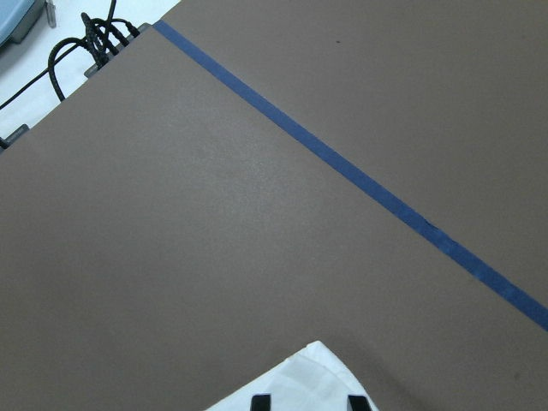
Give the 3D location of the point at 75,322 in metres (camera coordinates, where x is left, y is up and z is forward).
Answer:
(0.123, -0.073, 0.245)

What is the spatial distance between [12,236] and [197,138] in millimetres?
145

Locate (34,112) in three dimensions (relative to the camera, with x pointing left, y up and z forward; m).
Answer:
(0.251, 0.096, 0.413)

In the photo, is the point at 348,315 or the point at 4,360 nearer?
the point at 348,315

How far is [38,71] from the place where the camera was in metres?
0.47

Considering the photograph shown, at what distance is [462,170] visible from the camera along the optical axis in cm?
24.4

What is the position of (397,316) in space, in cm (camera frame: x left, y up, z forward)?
(-6.7, -6.2, 21.8)

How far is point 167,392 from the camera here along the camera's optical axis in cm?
22.2

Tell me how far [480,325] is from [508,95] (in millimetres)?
150

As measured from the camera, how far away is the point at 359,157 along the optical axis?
25.8 centimetres

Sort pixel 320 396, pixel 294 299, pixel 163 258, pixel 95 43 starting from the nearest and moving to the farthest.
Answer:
1. pixel 320 396
2. pixel 294 299
3. pixel 163 258
4. pixel 95 43

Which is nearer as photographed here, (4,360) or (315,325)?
(315,325)

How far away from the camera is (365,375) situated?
209 millimetres

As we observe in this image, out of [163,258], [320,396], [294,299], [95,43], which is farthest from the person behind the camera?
[95,43]

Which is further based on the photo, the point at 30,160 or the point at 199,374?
the point at 30,160

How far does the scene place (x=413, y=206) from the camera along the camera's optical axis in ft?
0.79

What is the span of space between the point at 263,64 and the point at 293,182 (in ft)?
0.33

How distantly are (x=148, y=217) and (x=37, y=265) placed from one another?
8.1cm

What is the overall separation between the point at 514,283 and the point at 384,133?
4.61 inches

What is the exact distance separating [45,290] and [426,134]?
26.7cm

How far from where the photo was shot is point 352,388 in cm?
20.2

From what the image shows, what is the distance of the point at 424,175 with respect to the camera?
0.25 m

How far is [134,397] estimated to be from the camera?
223mm
